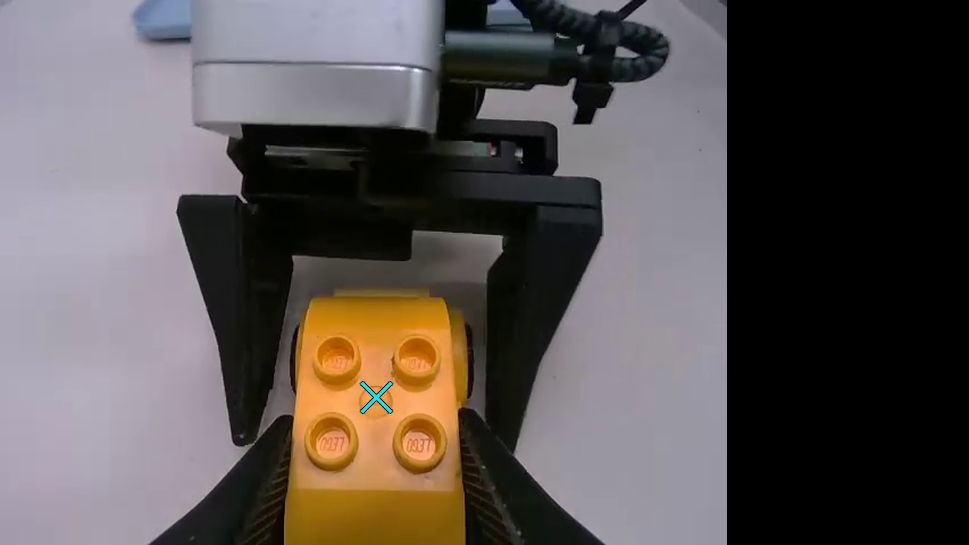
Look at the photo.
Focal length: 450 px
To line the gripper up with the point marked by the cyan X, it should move zero millimetres to the right and thirteen millimetres up.
